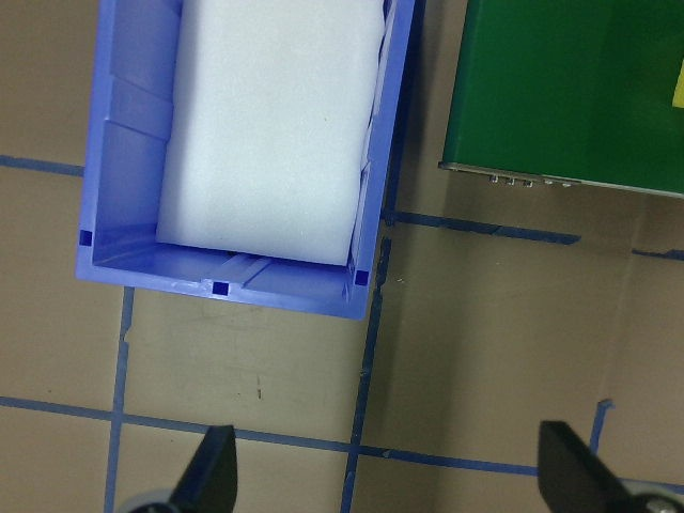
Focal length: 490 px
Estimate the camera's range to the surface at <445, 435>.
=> 49.5 cm
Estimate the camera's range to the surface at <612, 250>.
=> 47.2 cm
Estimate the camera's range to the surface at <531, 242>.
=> 47.1 cm
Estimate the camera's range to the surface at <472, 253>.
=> 47.3 cm
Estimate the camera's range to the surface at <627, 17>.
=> 38.1 cm
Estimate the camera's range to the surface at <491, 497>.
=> 50.3 cm
